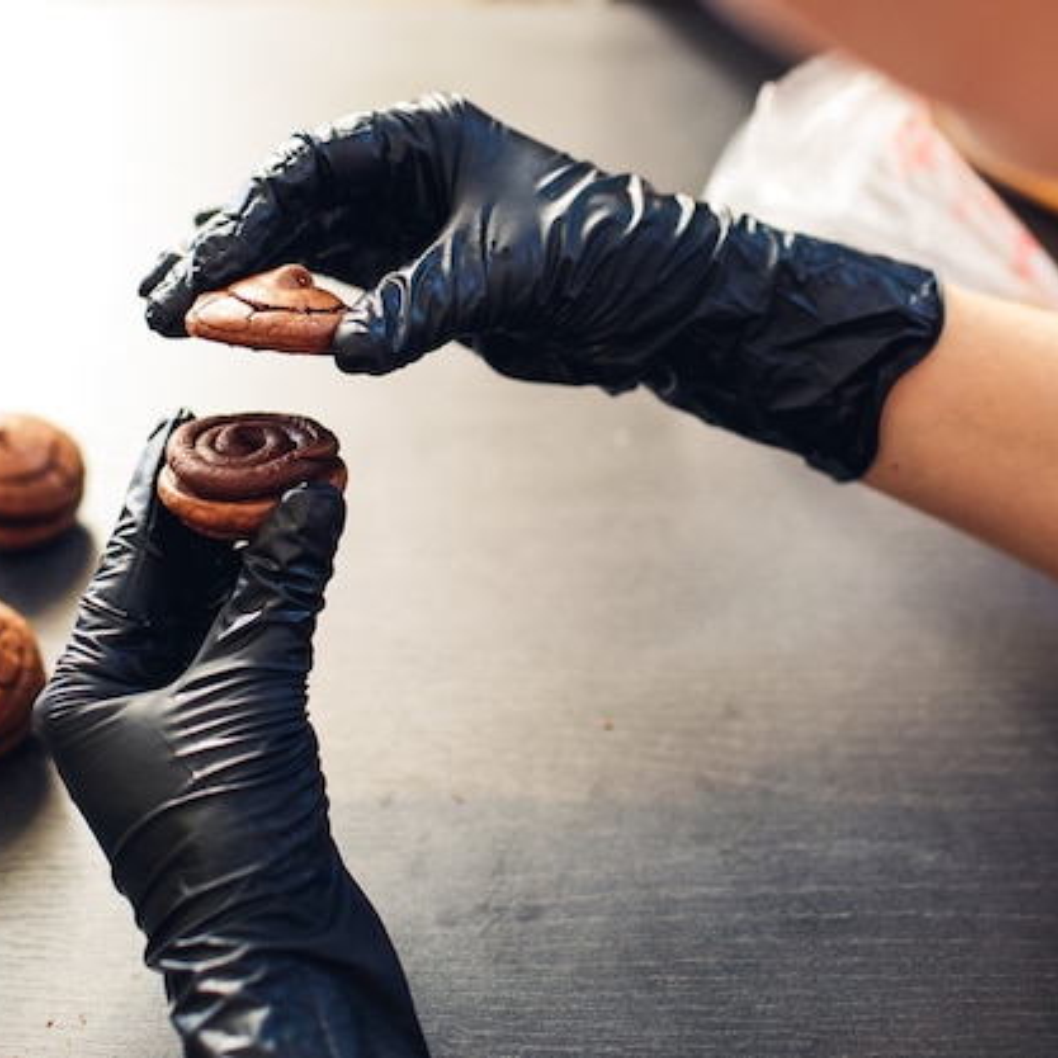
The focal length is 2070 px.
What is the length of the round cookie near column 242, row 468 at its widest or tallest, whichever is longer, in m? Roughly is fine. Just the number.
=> 0.05
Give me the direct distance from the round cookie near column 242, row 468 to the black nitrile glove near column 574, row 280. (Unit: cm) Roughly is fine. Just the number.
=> 11
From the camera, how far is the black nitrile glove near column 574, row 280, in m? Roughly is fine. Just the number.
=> 0.55
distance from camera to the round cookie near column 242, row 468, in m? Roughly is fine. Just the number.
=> 0.50
